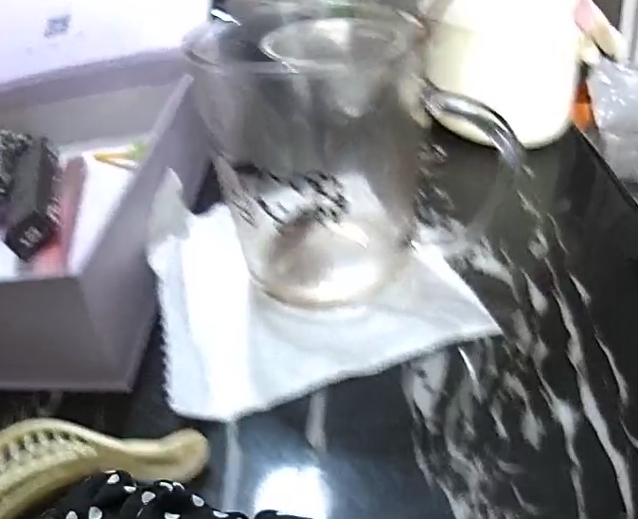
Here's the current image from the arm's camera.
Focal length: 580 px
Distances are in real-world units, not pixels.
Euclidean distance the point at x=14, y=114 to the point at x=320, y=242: 28.8 centimeters
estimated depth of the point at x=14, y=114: 37.0 centimeters
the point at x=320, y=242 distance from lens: 20.9 centimeters
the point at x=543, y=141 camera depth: 33.9 centimeters
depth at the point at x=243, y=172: 19.7 centimeters
